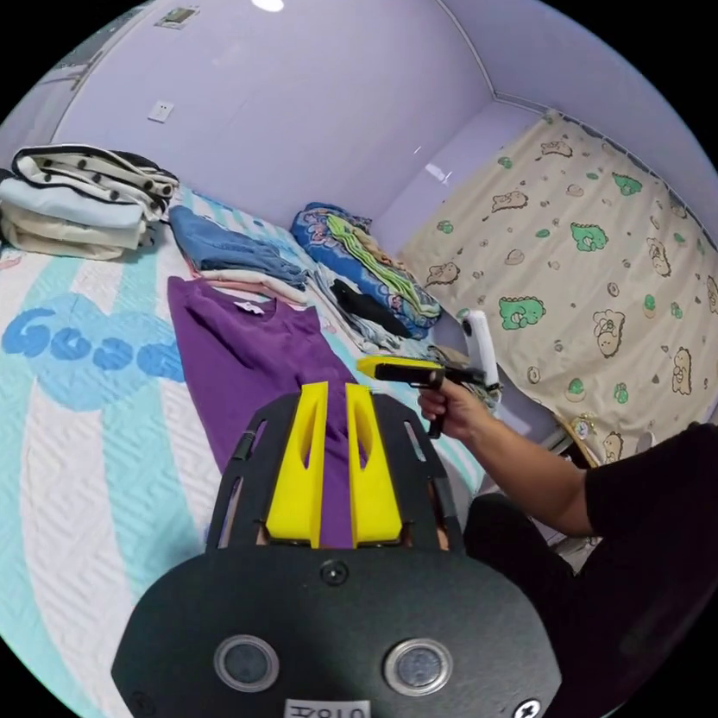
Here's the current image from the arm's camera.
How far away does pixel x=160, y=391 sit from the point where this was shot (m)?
0.238 metres or so.
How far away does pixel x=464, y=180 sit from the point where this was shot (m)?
1.492 metres or so.
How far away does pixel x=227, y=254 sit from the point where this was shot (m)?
0.501 metres or so.
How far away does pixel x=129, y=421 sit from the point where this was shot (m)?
0.183 metres or so.
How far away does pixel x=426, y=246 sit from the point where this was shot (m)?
1.669 metres or so.
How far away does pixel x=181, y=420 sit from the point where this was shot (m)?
0.234 metres or so.
